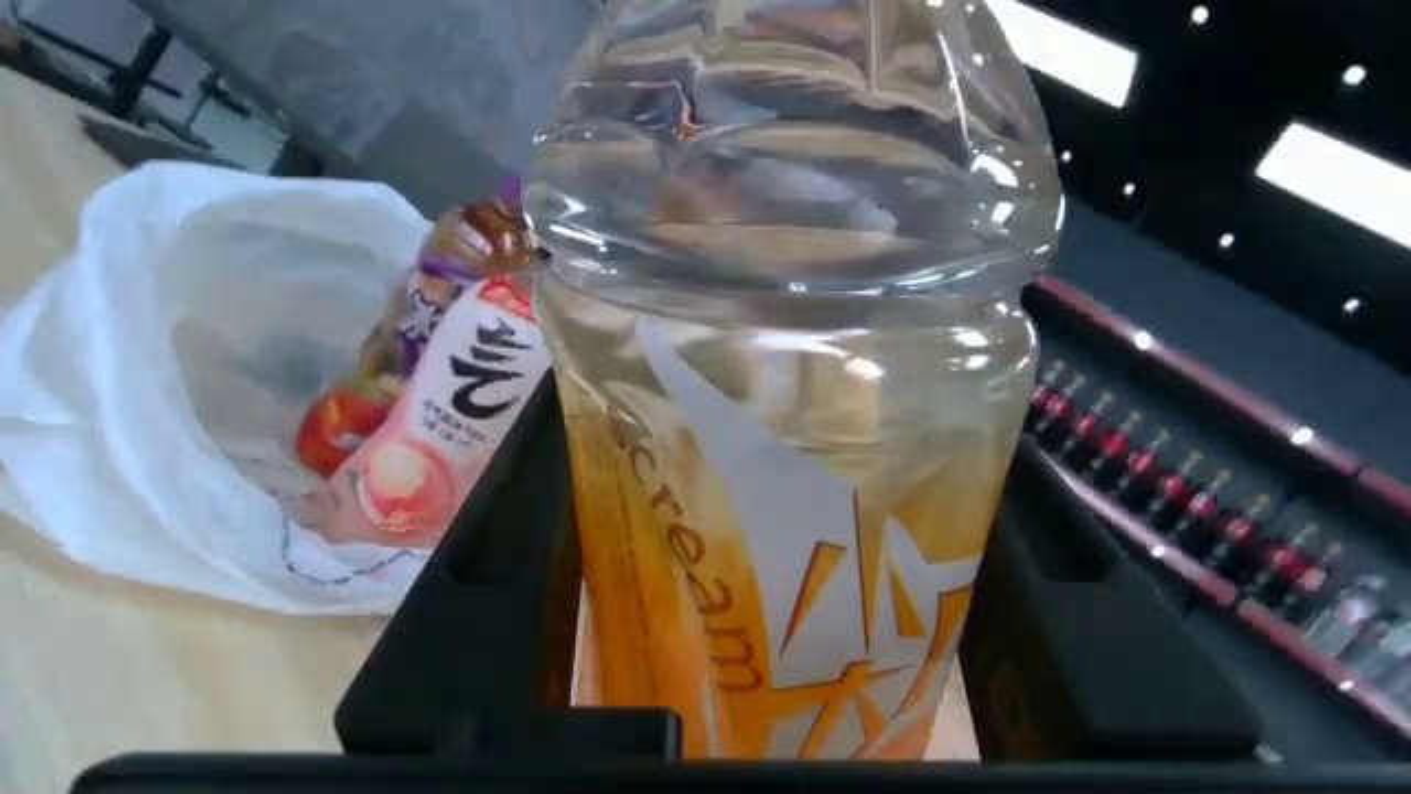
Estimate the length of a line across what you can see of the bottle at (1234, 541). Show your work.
Physical span ~ 18.8 cm
Edge pixels: (1223, 573), (1250, 501)
Span in the image = sqrt((1250 - 1223)**2 + (573 - 501)**2) = 77 px
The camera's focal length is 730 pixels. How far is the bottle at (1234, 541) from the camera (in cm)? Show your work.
Depth = focal length * physical span / span in the image = 730 * 18.8 / 77 = 178.2 cm
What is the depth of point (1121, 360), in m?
1.873
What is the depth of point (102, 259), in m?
0.352
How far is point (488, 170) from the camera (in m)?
0.705
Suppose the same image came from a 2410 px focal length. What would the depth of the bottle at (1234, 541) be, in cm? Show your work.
Depth = focal length * physical span / span in the image = 2410 * 18.8 / 77 = 588.4 cm
